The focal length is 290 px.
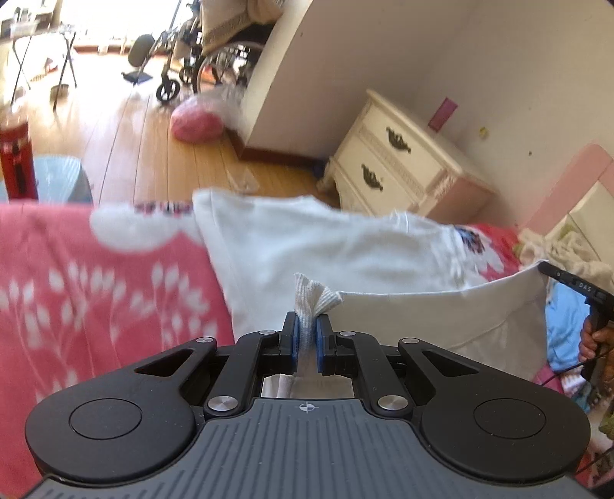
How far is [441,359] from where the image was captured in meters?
0.081

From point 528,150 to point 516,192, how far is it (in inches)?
7.78

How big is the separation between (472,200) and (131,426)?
3.829 feet

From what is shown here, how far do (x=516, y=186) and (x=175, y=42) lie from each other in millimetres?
1848

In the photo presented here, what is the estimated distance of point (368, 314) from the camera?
6.81 inches

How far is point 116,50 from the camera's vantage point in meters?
1.654

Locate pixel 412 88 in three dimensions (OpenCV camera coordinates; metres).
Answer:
(0.552, -0.871, 1.277)

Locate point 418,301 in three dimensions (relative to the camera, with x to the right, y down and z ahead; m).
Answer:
(0.079, 0.035, 0.195)

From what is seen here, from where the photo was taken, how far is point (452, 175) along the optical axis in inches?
32.32

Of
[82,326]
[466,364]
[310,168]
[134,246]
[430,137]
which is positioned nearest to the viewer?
[466,364]

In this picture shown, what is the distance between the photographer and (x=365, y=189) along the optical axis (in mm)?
1132

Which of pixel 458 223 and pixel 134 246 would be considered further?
pixel 458 223

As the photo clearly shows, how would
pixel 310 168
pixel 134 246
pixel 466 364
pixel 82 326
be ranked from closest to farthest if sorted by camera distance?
pixel 466 364
pixel 82 326
pixel 134 246
pixel 310 168

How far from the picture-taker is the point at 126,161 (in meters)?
0.984

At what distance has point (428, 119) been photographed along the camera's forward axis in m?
1.276

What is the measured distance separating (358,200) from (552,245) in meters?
0.778

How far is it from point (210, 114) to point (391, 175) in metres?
0.872

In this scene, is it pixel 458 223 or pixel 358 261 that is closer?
pixel 358 261

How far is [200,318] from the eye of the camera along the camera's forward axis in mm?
221

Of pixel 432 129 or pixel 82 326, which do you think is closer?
pixel 82 326

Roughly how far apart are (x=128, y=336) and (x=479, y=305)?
0.311m

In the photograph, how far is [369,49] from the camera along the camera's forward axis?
1.045 m

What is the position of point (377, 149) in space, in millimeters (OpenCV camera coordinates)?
(273, -407, 1065)
